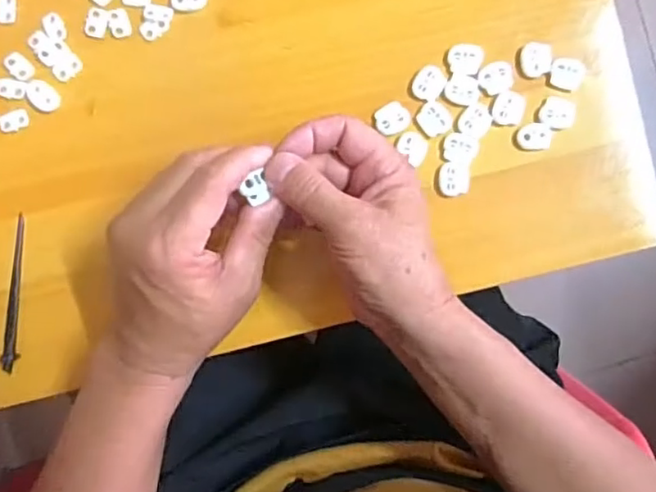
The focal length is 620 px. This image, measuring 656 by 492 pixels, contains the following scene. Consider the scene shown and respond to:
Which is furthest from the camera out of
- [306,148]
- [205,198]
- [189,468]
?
[189,468]

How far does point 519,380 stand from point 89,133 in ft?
1.035

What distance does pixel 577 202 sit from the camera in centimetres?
42.0

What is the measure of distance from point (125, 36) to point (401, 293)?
0.255 metres

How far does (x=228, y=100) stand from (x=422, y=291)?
189 mm

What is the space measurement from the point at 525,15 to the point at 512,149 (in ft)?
0.300

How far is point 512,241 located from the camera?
421 mm

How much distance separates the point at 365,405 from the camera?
0.488m

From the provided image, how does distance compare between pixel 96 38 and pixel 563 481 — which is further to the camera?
pixel 96 38

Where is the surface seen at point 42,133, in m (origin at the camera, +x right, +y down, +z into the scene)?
(-0.191, -0.075, 0.419)

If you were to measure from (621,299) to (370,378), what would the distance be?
675 millimetres

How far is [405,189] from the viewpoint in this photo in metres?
0.345

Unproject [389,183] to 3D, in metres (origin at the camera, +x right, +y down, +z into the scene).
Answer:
(0.034, -0.035, 0.347)

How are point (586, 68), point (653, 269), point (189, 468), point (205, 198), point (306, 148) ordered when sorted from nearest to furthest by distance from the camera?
point (205, 198) → point (306, 148) → point (586, 68) → point (189, 468) → point (653, 269)

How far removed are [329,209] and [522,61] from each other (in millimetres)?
181

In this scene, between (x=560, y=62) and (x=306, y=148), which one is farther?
(x=560, y=62)

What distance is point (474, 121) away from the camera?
1.346 feet

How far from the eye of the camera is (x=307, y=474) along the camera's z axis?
483 mm

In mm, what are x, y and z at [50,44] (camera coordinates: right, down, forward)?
(-183, -133, 414)

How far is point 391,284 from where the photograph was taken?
32.7 cm

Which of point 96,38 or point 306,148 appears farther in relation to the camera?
point 96,38

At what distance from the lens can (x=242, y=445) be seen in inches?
19.28

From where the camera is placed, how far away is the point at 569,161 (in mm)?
414
